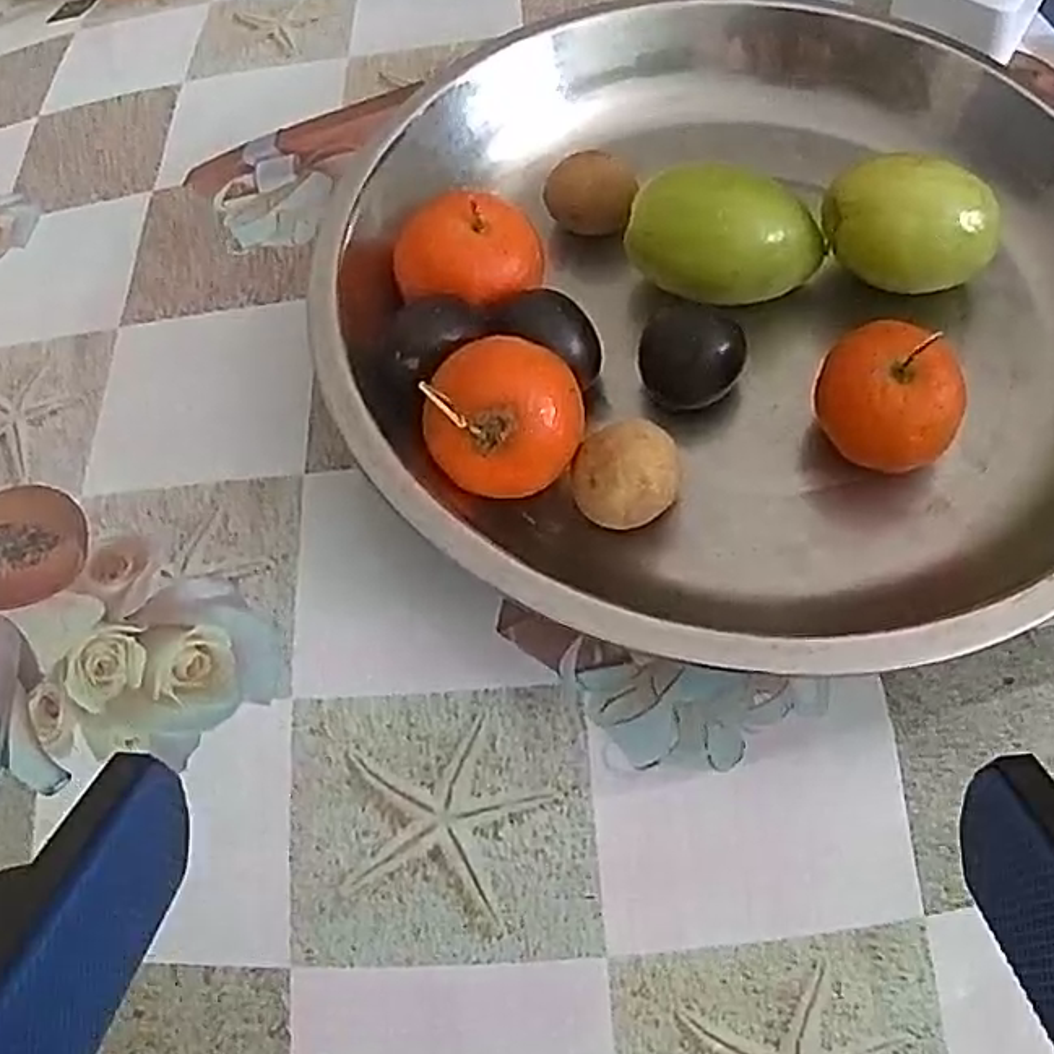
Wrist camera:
narrower than 2 inches, the small brown fruit at <630, 466>? Reply YES or NO.
YES
Find the depth of the steel bowl. Give it in inches. Round it.
9 inches
How much distance separates the camera from the small brown fruit at <630, 466>? Give it in inches. Round it.
9 inches
